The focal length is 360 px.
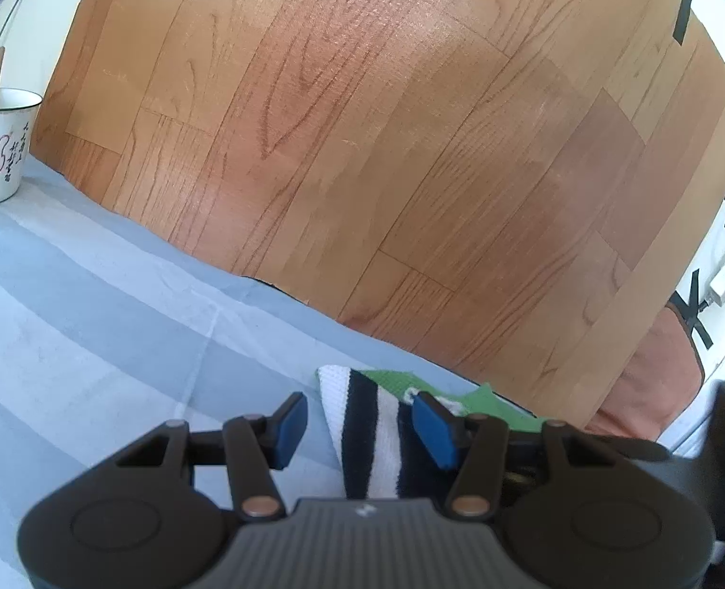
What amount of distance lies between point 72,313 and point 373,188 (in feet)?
0.798

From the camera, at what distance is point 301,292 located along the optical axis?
1.064ft

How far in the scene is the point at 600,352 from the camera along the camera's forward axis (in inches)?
14.38

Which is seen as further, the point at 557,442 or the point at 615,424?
the point at 615,424

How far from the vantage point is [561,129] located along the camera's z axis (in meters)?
0.265

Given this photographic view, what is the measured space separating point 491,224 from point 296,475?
10.30 inches

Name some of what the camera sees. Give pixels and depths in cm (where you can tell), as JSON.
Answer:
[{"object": "wooden panel", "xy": [381, 157], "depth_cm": 28.2}, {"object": "striped cloth", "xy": [95, 324], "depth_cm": 16.3}, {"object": "white mug", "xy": [2, 148]}, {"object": "brown cushion", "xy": [651, 385], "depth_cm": 39.3}]

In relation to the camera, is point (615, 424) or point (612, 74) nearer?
point (612, 74)

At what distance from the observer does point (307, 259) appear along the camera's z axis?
315mm

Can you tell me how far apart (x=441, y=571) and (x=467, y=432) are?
0.059 meters

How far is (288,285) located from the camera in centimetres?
32.0

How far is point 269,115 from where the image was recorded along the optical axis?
26.3 cm

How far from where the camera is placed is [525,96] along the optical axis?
255 millimetres

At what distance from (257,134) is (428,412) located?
0.838 feet

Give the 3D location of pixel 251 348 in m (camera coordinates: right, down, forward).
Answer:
(-0.074, 0.035, 0.229)

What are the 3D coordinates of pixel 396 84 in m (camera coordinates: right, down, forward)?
(0.027, -0.171, 0.255)

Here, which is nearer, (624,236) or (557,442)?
(557,442)

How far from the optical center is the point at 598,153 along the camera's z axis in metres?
0.272
